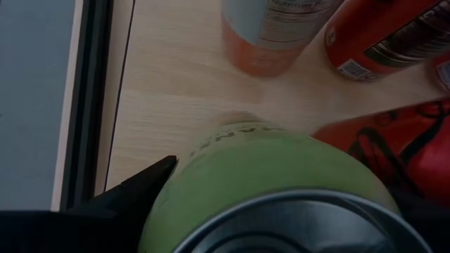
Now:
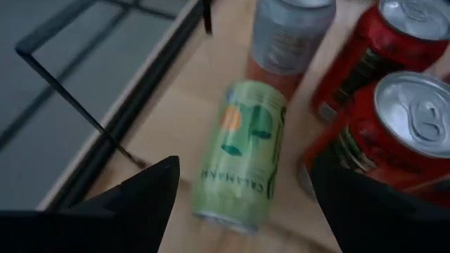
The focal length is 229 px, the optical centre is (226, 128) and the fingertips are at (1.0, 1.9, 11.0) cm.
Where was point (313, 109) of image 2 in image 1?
[332, 65]
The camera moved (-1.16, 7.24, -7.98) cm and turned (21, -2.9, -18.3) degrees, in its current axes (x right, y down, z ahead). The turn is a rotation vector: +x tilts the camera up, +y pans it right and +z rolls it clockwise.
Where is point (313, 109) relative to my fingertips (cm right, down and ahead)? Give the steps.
Match in image 1: (332, 65)
Lens distortion: small
Corrected for the turn = (332, 65) rotated by (-21, 2.9, 18.3) degrees = (347, 188)
Disparity in y = 188 - 109 = 79 px
Pixels from centre = 188 - 128 = 60 px
Depth = (focal length · move down - pixels from centre · move ahead) / disparity = (229 · 7.24 - 60 · (-7.98)) / 79 = (1657.96 - (-478.8)) / 79 = 2136.76 / 79 = 27.0 cm
Right of the camera = (x - centre x) · depth / focal length = (313 - 226) · 27.0 / 229 = 10.3 cm
Down from the camera = (y - centre y) · depth / focal length = (109 - 128) · 27.0 / 229 = -2.2 cm
Offset = (right, down, depth) - fingertips = (10.3, -2.2, 27.0) - (1.0, 1.9, 11.0) = (9.3, -4.1, 16.0) cm
Would the fingertips close on that exact spot? no
